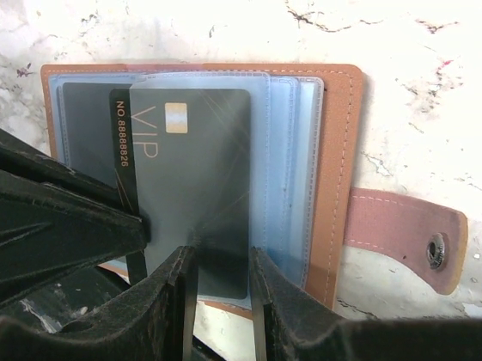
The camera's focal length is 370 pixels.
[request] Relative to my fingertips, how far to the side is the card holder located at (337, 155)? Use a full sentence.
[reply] With respect to the gripper tips, the lateral displacement of the card holder located at (337, 155) is 3.9 cm to the right.
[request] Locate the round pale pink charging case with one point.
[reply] I can't answer that: there isn't a round pale pink charging case in the photo.
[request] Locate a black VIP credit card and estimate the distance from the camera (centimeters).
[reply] (201, 172), 14.0 cm
